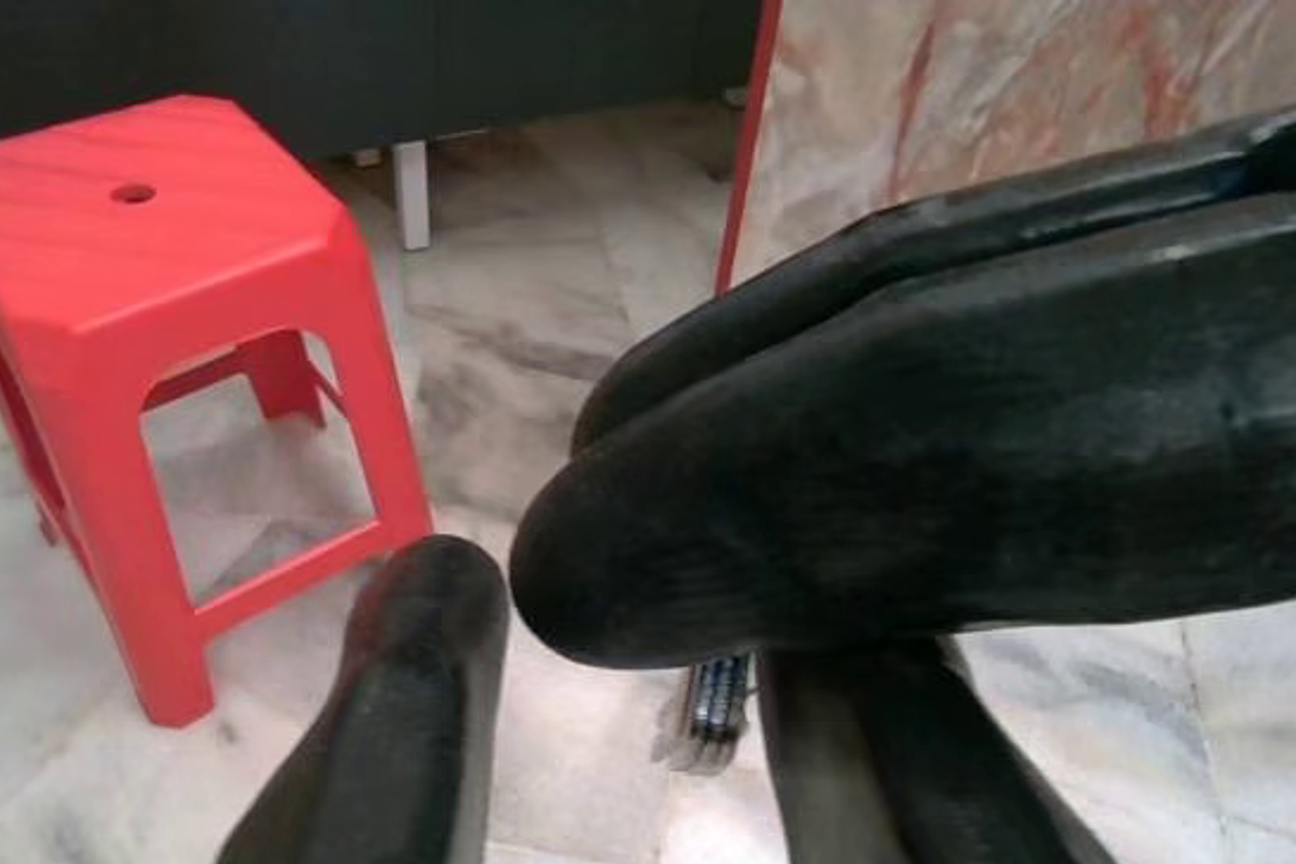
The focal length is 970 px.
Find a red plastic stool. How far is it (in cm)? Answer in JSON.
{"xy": [136, 243], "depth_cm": 72.4}
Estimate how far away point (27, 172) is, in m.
0.780
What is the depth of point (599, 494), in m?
0.076
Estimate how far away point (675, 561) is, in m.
0.073
